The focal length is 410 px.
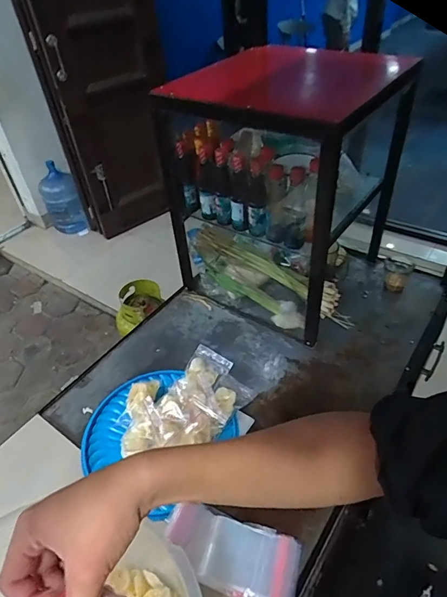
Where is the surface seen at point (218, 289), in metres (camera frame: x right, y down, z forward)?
(-0.012, -0.024, 1.035)

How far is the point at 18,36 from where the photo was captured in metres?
2.049

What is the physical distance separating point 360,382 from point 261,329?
0.253 metres

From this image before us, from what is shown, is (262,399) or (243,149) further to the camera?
(243,149)

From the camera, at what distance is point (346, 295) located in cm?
102.5

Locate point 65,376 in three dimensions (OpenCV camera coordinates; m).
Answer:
(-0.779, 0.386, 2.004)

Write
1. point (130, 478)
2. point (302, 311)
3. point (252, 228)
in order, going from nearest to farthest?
point (130, 478), point (252, 228), point (302, 311)

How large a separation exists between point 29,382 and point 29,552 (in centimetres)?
192.7

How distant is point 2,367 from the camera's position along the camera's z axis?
6.888 ft

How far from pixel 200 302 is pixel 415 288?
1.841 feet

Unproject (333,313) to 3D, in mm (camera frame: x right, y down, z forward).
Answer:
(267, 36, 983)

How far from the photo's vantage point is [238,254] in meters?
0.989

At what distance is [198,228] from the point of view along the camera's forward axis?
38.40 inches

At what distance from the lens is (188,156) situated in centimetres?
80.8

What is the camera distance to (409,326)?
96.3 cm

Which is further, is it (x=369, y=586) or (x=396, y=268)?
(x=369, y=586)

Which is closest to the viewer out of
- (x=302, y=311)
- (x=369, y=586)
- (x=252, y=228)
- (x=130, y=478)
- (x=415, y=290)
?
(x=130, y=478)

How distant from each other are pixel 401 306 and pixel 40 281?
2.248 metres

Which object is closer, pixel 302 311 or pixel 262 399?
pixel 262 399

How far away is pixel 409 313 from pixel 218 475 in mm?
816

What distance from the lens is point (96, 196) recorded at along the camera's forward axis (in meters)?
2.601

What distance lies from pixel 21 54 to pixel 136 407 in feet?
7.165

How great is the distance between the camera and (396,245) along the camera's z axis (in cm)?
247.5
